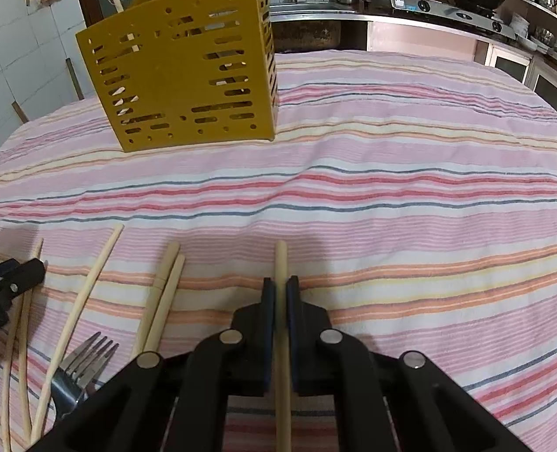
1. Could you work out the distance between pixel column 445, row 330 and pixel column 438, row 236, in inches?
2.2 inches
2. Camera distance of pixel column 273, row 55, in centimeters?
19.4 centimeters
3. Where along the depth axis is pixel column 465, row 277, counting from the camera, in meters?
0.116 meters
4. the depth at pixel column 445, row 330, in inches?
4.0 inches
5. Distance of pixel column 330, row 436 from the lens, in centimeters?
8.2 centimeters
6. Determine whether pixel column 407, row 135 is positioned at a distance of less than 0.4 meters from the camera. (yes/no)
Yes
